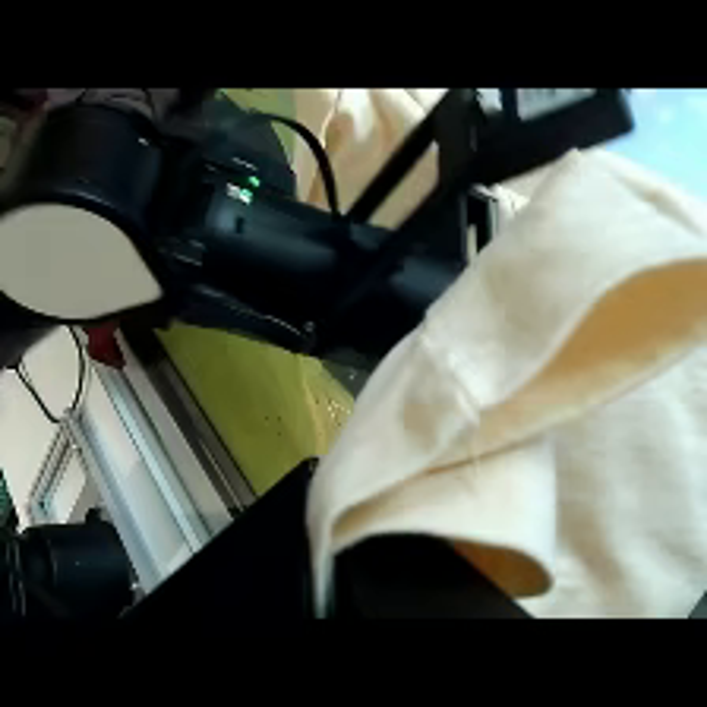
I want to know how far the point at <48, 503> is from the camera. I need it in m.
0.895 m.
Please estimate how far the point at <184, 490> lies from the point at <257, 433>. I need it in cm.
11.4 cm.
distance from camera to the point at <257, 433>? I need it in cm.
60.1 cm.
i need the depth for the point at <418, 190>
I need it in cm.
48.5 cm.
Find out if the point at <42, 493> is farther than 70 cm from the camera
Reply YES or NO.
YES.
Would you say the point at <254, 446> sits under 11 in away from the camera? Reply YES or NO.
NO.
